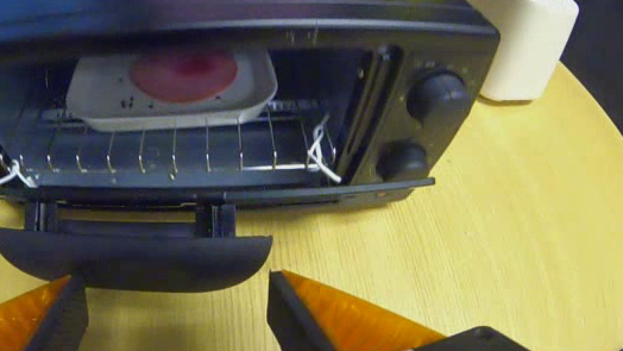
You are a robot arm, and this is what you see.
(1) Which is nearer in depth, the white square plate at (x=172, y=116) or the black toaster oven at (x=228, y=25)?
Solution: The black toaster oven.
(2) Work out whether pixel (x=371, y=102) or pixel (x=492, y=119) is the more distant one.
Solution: Pixel (x=492, y=119).
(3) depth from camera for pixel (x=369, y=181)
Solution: About 10.6 inches.
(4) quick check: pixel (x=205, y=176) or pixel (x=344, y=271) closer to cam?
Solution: Pixel (x=205, y=176).
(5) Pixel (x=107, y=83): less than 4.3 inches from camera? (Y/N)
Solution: N.
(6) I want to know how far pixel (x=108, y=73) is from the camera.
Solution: About 10.7 inches.
